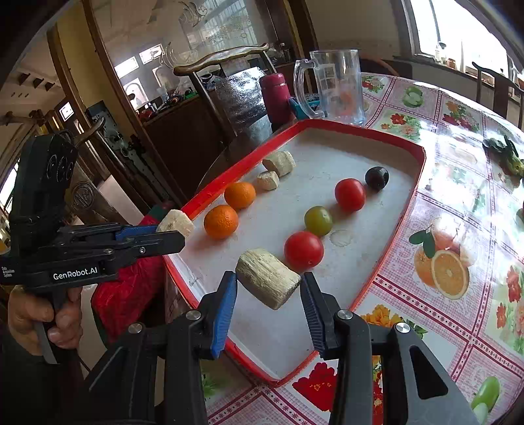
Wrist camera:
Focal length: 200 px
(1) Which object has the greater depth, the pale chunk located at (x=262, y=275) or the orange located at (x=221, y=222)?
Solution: It would be the orange.
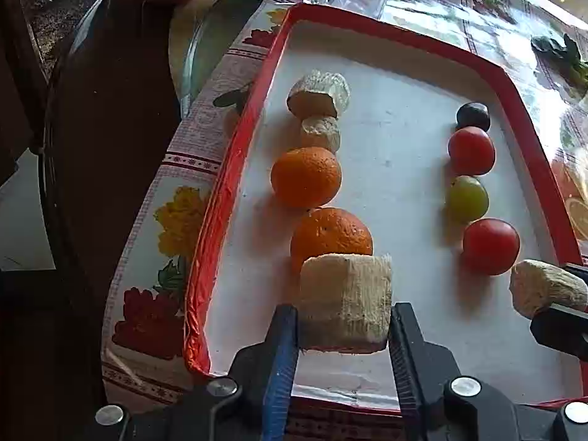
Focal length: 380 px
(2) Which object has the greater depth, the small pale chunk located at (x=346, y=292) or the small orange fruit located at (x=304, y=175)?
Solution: It would be the small orange fruit.
